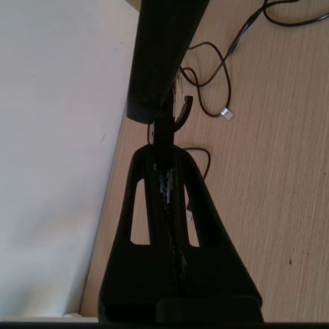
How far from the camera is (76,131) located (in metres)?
0.50

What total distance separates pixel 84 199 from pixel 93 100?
17.9 cm

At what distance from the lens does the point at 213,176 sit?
0.43 meters

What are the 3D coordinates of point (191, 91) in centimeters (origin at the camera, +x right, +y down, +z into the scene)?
(4.2, -12.0, 49.6)

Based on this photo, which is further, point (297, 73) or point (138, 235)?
point (138, 235)

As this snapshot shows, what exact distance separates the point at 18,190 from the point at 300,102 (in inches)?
16.04

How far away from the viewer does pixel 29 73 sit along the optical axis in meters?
0.44

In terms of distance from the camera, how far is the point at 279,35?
1.394 feet

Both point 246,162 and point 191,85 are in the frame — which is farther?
point 191,85

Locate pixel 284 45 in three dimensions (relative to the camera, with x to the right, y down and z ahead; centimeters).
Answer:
(15.8, -15.8, 41.7)

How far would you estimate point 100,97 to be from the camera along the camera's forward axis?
0.54 m

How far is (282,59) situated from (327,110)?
0.316ft

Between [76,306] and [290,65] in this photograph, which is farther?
[76,306]

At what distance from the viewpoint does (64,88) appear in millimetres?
484

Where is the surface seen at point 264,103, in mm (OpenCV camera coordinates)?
(131, -81, 415)

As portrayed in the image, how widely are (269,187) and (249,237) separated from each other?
68 millimetres

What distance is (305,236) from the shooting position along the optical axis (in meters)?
0.35

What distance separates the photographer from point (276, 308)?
34.8 centimetres

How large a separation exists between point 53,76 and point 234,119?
29.0 cm

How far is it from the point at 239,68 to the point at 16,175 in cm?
36.8

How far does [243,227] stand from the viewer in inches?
15.43
